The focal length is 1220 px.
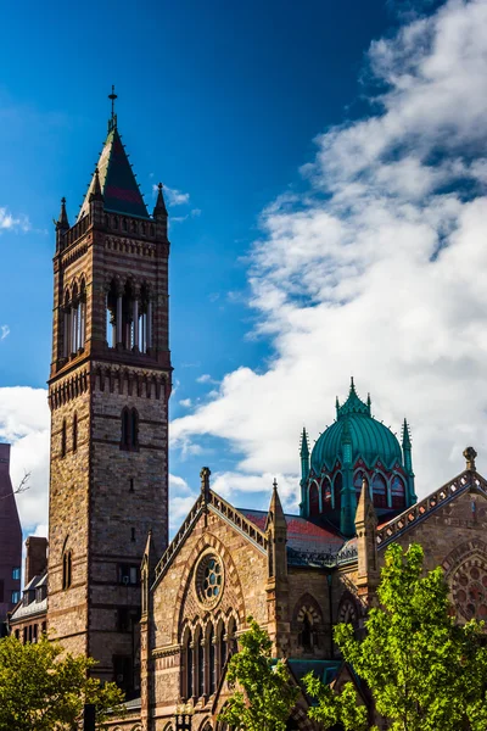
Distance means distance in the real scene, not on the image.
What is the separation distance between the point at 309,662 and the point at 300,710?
3234 millimetres

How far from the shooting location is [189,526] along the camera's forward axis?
74562mm

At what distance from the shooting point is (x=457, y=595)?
213 ft

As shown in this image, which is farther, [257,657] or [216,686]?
[216,686]

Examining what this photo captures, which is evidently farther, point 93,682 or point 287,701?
point 93,682

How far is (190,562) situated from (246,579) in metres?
7.15

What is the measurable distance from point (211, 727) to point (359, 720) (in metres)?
21.4

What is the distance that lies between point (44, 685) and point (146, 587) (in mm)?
13690

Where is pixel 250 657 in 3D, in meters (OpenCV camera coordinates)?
(0.30, 12.96, 54.41)

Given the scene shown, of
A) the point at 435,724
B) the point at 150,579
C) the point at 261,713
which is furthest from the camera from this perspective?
the point at 150,579

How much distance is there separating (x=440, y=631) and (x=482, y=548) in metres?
22.0

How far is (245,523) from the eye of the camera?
6812 cm

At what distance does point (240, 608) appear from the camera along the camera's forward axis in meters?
67.6

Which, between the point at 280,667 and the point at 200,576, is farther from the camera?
the point at 200,576

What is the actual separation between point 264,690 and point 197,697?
1783 centimetres

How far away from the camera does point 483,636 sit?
193ft

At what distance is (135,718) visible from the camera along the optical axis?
7694cm

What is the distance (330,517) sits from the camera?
3135 inches

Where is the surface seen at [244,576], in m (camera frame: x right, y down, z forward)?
(0.03, 11.67, 67.62)

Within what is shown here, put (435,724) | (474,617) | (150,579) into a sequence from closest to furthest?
(435,724) < (474,617) < (150,579)

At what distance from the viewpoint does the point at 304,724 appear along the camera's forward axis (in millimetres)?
59719

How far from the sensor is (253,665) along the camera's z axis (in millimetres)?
54219

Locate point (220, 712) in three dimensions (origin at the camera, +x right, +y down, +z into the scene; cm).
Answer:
(-118, 1809, 6391)
